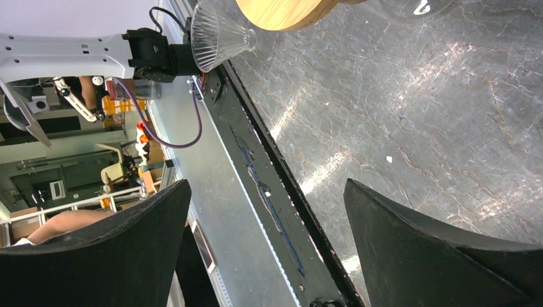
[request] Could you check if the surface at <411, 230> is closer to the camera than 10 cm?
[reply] Yes
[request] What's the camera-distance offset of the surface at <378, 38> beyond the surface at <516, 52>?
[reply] 8 cm
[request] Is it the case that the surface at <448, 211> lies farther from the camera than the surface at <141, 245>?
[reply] Yes
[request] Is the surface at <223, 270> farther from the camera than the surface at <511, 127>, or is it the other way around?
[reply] The surface at <223, 270>
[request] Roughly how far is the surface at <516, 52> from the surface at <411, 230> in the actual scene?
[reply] 18 cm
